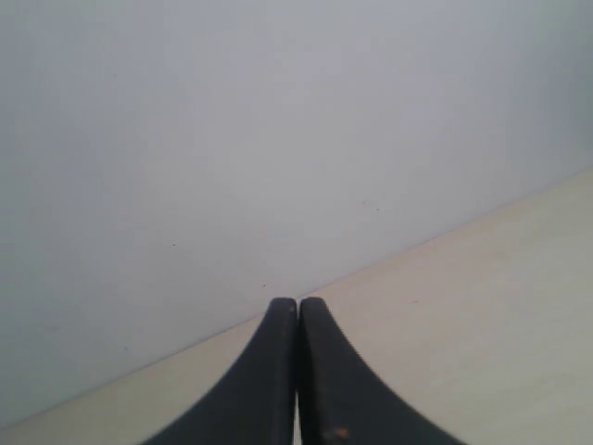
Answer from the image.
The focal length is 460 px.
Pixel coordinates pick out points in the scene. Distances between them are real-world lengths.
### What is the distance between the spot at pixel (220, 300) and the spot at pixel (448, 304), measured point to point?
Close to 13.3 inches.

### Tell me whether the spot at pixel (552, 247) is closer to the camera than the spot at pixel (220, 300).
yep

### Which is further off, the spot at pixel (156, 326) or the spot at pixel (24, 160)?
The spot at pixel (156, 326), I'd say.

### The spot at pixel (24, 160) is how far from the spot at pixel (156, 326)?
Around 11.8 inches.

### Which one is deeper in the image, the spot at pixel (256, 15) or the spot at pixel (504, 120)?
The spot at pixel (504, 120), by depth.

